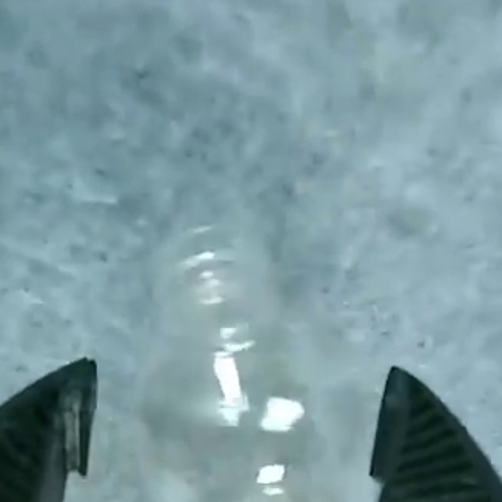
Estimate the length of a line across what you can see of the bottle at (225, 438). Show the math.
Real size ≈ 4.1 cm
Edge pixels: (143, 463), (316, 412)
Size in pixels = √((316 - 143)² + (463 - 412)²) = 180 px
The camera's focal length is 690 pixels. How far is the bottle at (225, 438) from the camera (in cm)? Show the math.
Distance from the camera = focal length · real size / size in pixels = 690 · 4.1 / 180 = 15.7 cm
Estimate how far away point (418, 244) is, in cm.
12.9
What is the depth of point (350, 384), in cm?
14.5
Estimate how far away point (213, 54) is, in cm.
11.5
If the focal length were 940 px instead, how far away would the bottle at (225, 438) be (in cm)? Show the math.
Distance from the camera = focal length · real size / size in pixels = 940 · 4.1 / 180 = 21.4 cm
